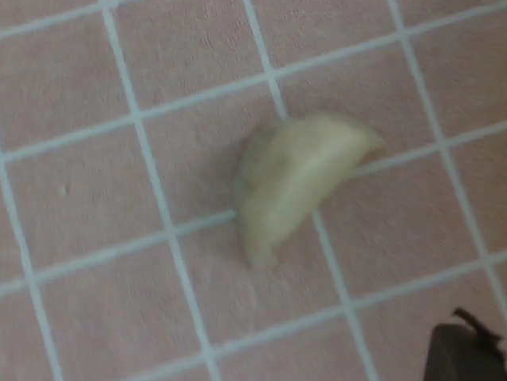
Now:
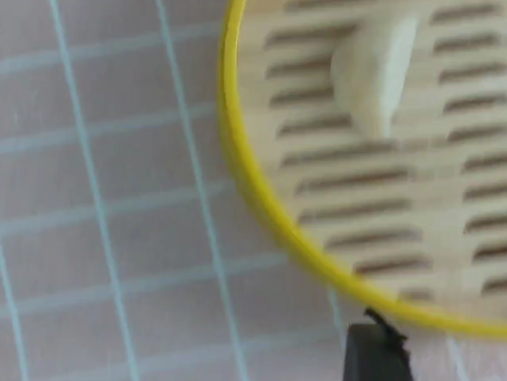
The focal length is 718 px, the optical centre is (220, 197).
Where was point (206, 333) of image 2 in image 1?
out of view
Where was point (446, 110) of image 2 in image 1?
out of view
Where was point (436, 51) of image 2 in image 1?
out of view
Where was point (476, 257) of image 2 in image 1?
out of view
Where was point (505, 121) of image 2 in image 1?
out of view
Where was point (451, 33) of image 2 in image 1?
out of view
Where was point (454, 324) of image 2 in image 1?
out of view
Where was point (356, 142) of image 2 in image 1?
out of view
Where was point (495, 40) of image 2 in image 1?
out of view
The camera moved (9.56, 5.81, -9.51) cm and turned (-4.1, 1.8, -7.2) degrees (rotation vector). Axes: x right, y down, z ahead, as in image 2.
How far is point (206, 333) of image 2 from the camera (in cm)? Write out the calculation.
Match in image 1: out of view, so can't triangulate
Depth ~ 32.6 cm
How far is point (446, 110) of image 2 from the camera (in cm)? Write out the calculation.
Match in image 1: out of view, so can't triangulate
Depth ~ 30.4 cm
